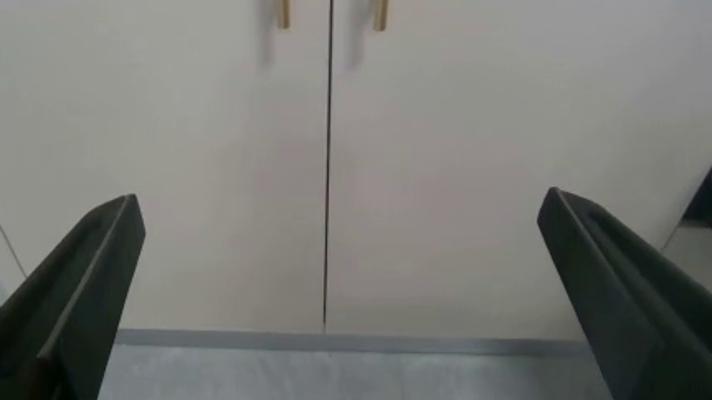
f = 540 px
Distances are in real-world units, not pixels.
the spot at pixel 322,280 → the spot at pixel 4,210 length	34.4 cm
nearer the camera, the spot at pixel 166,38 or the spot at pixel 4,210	the spot at pixel 166,38
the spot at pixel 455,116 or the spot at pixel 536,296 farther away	the spot at pixel 536,296
